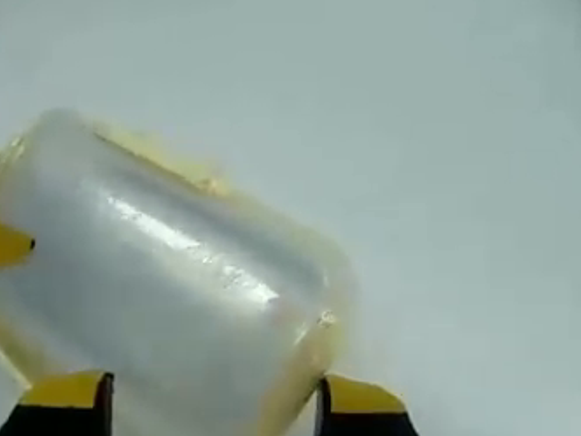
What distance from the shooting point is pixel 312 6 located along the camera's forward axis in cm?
25.6

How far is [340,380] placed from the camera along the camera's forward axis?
0.350 feet

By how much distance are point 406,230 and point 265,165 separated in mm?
92

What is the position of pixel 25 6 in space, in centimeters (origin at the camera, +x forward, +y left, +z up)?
(28.5, 28.6, 24.4)

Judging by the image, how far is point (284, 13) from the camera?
0.836 ft

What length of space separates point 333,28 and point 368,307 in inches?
7.63

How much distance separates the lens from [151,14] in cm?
26.1

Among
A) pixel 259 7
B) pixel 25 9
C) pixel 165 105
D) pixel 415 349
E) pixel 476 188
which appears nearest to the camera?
pixel 415 349

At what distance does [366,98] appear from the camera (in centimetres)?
23.1

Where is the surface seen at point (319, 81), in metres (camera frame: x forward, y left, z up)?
(0.236, -0.022, 0.090)

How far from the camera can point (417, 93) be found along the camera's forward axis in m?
0.232

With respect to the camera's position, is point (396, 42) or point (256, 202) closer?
point (256, 202)

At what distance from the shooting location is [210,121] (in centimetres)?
23.0

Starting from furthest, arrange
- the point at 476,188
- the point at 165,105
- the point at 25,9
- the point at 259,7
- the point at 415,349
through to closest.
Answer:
the point at 25,9 > the point at 259,7 > the point at 165,105 > the point at 476,188 > the point at 415,349

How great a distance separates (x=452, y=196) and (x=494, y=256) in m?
0.045

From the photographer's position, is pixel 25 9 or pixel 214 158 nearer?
pixel 214 158

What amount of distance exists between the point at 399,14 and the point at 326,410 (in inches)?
10.88

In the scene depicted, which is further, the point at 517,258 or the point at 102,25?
the point at 102,25

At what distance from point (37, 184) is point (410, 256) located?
0.199m

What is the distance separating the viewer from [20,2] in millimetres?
289

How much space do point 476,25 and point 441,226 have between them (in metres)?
0.181

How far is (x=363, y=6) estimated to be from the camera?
25.6 cm

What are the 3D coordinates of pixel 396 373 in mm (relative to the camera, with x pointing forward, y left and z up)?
(185, -62, -84)
